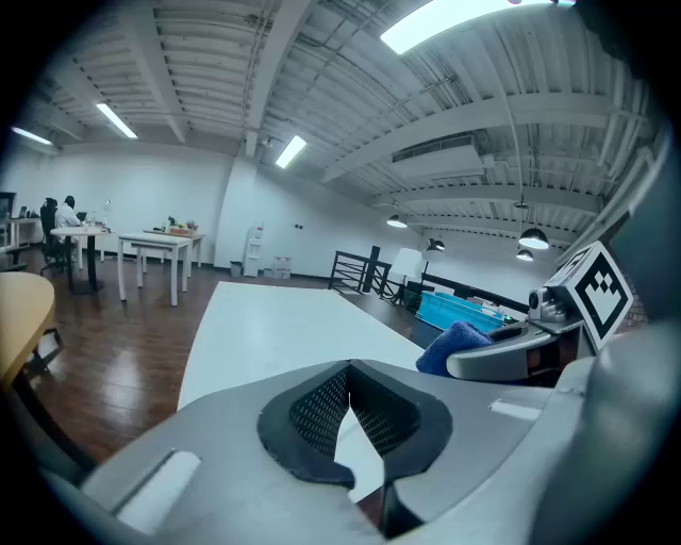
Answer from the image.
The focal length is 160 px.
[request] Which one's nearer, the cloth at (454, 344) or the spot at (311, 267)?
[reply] The cloth at (454, 344) is nearer.
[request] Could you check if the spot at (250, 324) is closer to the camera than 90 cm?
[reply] Yes.
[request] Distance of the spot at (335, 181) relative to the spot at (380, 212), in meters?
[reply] roughly 1.732 m
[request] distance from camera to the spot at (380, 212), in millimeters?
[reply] I'd say 4909 mm.
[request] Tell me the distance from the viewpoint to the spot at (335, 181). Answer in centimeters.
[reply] I'd estimate 404.4 cm.
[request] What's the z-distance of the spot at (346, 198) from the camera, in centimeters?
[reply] About 429.2 cm from the camera.
